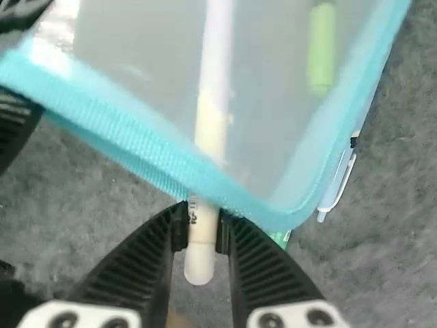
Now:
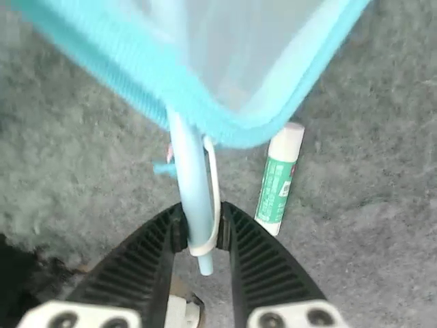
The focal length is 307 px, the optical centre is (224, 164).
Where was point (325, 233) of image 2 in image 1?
[323, 272]
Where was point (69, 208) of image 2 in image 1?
[86, 256]
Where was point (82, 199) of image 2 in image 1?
[97, 248]
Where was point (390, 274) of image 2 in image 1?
[386, 309]
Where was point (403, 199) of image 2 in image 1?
[392, 239]
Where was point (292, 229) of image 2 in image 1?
hidden
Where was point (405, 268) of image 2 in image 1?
[399, 303]
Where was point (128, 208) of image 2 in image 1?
hidden
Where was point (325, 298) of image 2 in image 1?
on the gripper
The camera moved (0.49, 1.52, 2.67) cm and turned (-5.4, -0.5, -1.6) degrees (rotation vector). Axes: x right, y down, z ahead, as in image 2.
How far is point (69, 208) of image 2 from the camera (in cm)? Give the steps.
Match in image 1: (86, 256)
Lens distortion: small
Without the rotation = (86, 256) rotated by (5.4, 0.5, 1.6) degrees = (90, 221)
Shift in x = 90 - 69 = 21 px
Pixels from centre = 90 - 224 = -134 px
Depth = (focal length * move right - pixels from centre * move ahead) / shift = (307 * 0.49 - (-134) * 2.67) / 21 = (150.43 - (-357.78)) / 21 = 508.21 / 21 = 24.2 cm
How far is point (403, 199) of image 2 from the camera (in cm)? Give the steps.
Match in image 1: (392, 239)
Lens distortion: small
Without the rotation = (392, 239) rotated by (5.4, 0.5, 1.6) degrees = (391, 214)
Shift in y = 214 - 199 = 15 px
Pixels from centre = 214 - 164 = 50 px
Depth = (focal length * move down - pixels from centre * move ahead) / shift = (307 * 1.52 - 50 * 2.67) / 15 = (466.64 - 133.5) / 15 = 333.14 / 15 = 22.2 cm
